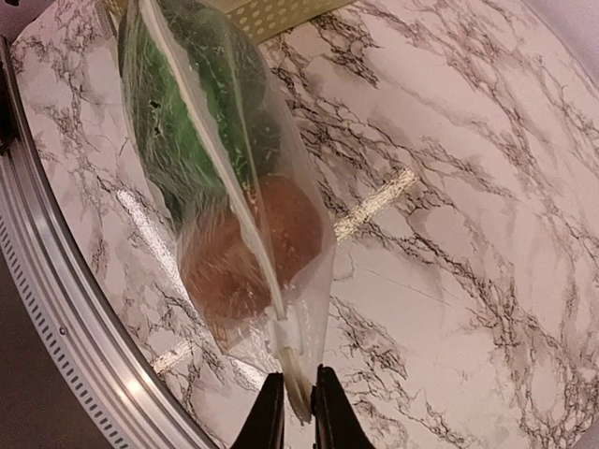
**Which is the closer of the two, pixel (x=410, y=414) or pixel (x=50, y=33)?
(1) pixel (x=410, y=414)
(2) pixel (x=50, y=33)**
(1) pixel (x=410, y=414)

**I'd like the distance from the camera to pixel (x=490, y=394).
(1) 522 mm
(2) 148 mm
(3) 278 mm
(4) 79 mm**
(3) 278 mm

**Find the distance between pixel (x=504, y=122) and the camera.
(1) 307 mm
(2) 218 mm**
(1) 307 mm

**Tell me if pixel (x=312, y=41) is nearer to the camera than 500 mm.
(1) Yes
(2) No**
(1) Yes

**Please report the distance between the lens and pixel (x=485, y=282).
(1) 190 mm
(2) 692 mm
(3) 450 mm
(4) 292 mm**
(4) 292 mm

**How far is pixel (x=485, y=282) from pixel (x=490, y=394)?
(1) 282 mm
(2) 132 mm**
(2) 132 mm

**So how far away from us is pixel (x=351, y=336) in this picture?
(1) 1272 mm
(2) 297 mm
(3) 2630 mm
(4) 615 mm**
(2) 297 mm

